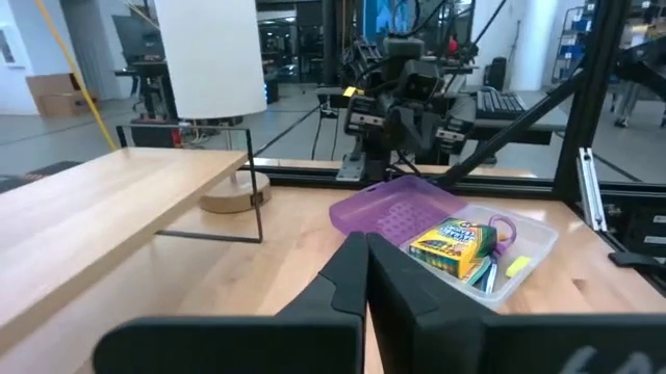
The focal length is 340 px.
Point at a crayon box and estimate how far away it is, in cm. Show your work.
Location: (451, 246)
Edge pixels: (429, 230), (488, 259)
Size in pixels = √((488 − 429)² + (259 − 230)²) = 66 px
Real size ≈ 8.2 cm
Depth = focal length × real size ÷ size in pixels = 340 × 8.2 ÷ 66 = 42.2 cm
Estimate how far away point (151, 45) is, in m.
3.842
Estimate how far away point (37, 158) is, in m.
3.318
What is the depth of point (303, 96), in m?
4.844
